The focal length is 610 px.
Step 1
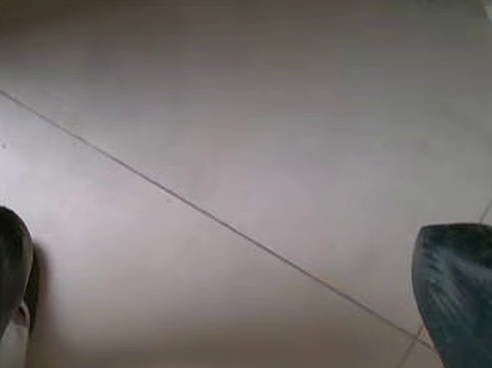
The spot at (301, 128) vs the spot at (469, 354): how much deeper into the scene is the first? 0.569 metres.
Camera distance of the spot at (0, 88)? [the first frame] 0.583 metres.
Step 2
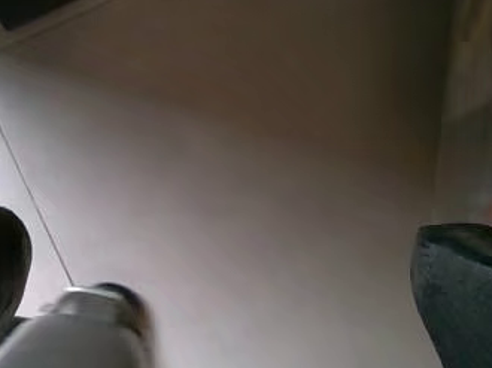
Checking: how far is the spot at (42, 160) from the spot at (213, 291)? 0.228 metres.
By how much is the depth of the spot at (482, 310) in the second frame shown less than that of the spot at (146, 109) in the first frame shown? 0.535 metres.
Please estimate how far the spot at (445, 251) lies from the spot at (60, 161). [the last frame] 0.563 metres.
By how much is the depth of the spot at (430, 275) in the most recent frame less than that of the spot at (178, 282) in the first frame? 0.527 metres.
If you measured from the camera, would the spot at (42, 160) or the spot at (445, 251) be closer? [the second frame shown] The spot at (445, 251).
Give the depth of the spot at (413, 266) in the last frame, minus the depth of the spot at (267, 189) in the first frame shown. -0.543 metres.
